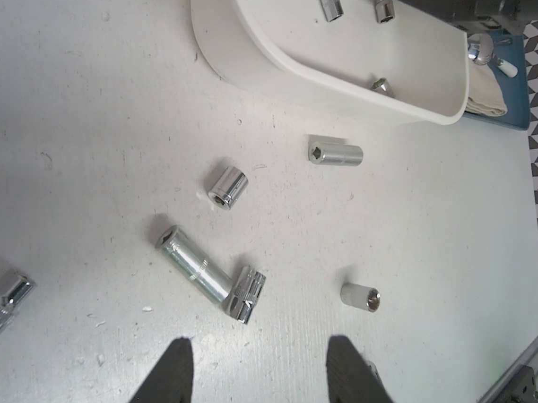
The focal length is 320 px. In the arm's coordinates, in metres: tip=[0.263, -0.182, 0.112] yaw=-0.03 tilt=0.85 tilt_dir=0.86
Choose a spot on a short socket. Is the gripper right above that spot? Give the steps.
Short socket: at (225, 192)
Spot straight below the gripper: (134, 282)
Error right in the image ≈ 0.048 m
Error up in the image ≈ 0.045 m
Image right, in the arm's axes = (cos(yaw), sin(yaw)) = (cos(-0.03), sin(-0.03)) = (1.000, -0.030)
Image up, in the arm's axes = (-sin(yaw), cos(yaw)) = (0.030, 1.000)
Move = error right × image right + error up × image up = 0.048 × (1.000, -0.030) + 0.045 × (0.030, 1.000) = (0.049, 0.044) m
New position = tip + move = (0.263, -0.182) + (0.049, 0.044) = (0.312, -0.138) m
Distance to move = √(0.049² + 0.044²) = 0.066 m
Lined up (within 0.02 m)? 0.066 ≥ 0.02, so no
